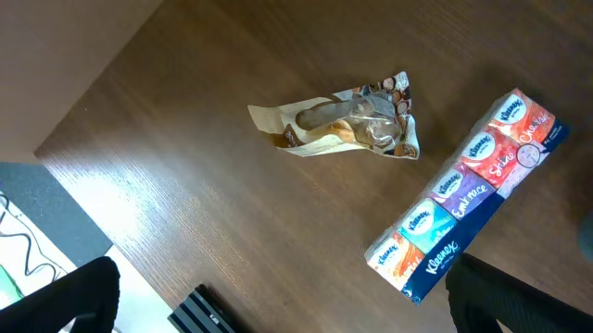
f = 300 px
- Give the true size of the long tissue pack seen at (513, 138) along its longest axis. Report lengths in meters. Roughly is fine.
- About 0.26 m.
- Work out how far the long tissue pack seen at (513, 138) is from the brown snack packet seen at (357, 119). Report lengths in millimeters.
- About 176 mm.
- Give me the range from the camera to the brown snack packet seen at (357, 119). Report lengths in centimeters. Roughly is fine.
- About 37 cm.
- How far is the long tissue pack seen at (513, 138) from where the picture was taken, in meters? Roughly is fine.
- About 0.34 m.
